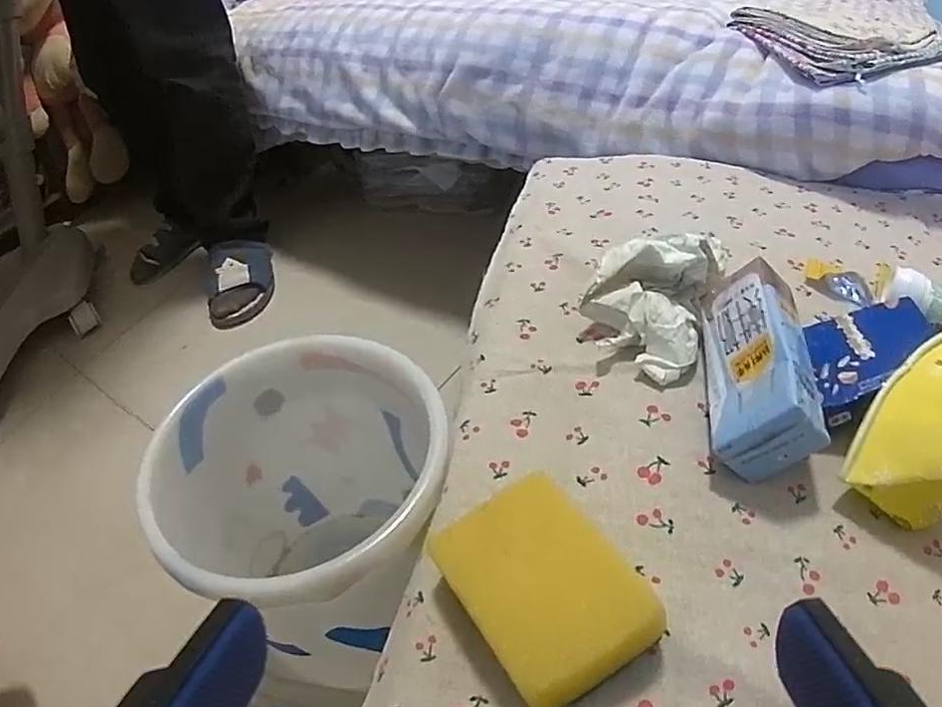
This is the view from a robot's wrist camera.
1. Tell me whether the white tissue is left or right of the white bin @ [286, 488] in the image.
right
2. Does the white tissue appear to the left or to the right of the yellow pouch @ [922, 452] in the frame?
left
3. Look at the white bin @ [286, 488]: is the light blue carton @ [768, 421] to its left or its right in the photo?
right
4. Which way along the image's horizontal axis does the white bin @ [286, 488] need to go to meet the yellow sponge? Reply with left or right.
right
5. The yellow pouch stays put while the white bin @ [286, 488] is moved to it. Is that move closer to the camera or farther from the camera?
closer
